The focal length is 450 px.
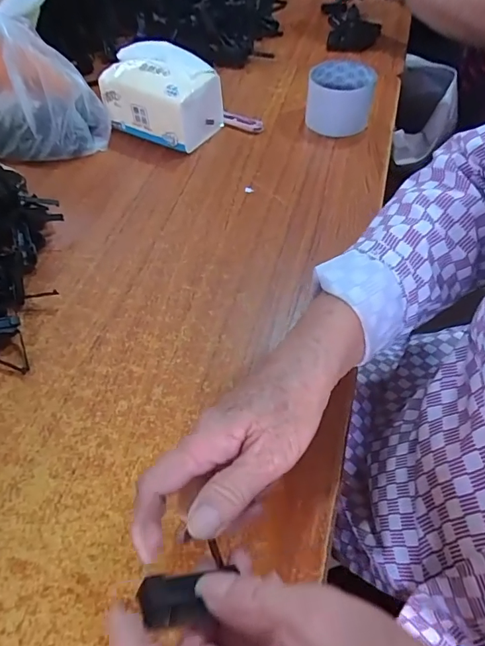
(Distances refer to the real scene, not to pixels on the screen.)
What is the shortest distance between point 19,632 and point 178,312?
0.845 ft

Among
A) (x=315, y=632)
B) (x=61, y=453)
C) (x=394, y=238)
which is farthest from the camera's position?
(x=61, y=453)

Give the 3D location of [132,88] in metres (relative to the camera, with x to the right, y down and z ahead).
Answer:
(-0.133, -0.284, 0.537)

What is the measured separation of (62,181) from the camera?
1.740 feet

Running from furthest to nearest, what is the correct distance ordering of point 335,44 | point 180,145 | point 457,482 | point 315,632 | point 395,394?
point 335,44 → point 180,145 → point 395,394 → point 457,482 → point 315,632

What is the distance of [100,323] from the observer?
1.352 ft

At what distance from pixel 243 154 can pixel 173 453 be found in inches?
17.06

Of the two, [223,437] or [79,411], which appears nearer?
[223,437]

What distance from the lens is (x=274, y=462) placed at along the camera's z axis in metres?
0.23

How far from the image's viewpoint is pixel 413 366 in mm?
443

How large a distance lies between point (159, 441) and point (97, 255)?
0.22 metres

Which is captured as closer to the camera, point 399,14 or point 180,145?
point 180,145

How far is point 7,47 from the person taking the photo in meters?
0.51

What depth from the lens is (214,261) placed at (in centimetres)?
45.7

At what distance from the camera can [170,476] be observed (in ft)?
0.79

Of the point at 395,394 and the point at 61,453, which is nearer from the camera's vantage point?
the point at 61,453

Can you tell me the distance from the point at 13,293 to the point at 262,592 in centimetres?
34.0

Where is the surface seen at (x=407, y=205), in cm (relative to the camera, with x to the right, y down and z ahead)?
(11.6, -8.3, 31.5)

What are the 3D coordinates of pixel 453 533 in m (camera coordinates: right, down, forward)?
(0.125, 0.124, 0.266)

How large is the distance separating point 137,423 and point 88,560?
0.325ft

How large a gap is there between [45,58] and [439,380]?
0.54 meters

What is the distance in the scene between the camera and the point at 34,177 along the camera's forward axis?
531 mm

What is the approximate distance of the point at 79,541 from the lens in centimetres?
30.3
